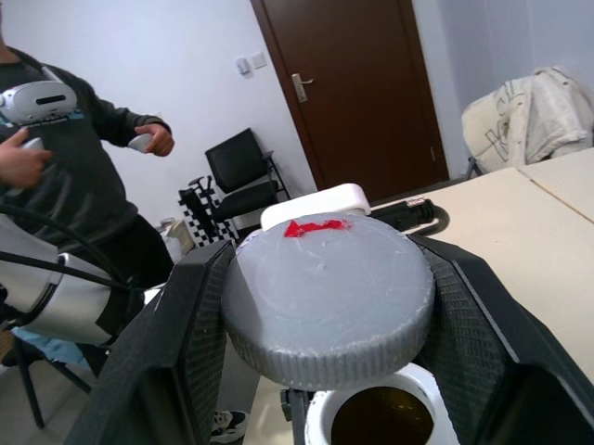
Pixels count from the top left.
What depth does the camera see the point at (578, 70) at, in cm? 103.0
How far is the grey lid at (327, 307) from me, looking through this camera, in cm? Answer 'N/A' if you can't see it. 7.4
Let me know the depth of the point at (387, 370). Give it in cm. 6.9
